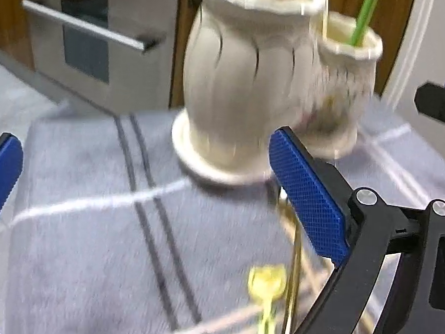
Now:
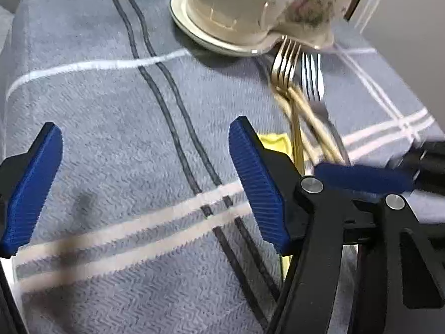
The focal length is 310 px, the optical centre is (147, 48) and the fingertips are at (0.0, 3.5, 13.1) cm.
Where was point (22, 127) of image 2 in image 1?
[19, 262]
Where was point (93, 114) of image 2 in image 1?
[83, 254]
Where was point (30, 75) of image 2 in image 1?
[29, 212]
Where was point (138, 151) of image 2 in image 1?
[120, 291]
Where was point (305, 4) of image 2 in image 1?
[315, 117]
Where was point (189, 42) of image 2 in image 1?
[189, 172]
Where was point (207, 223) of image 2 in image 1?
out of view
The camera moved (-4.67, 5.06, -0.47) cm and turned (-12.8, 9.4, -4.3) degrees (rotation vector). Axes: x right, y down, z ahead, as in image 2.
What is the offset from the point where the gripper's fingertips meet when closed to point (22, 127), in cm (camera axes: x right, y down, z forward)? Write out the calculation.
Same point in image 1: (19, 262)
Lens distortion: too large to triangulate
Depth ≈ 17.1 cm
Right of the camera ≈ -7.5 cm
Down from the camera ≈ 4.7 cm
From the fingertips = (right, down, depth) − fingertips = (-7.5, 4.7, 17.1) − (0.0, 3.5, 13.1) = (-7.5, 1.2, 4.0) cm
Is that point where the fingertips would close? no
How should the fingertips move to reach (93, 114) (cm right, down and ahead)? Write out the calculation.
Same point in image 1: (83, 254)
Lens distortion: too large to triangulate
Depth ≈ 19.0 cm
Right of the camera ≈ -3.4 cm
Down from the camera ≈ 4.2 cm
From the fingertips = (right, down, depth) − fingertips = (-3.4, 4.2, 19.0) − (0.0, 3.5, 13.1) = (-3.4, 0.7, 5.9) cm
Is that point where the fingertips would close? no
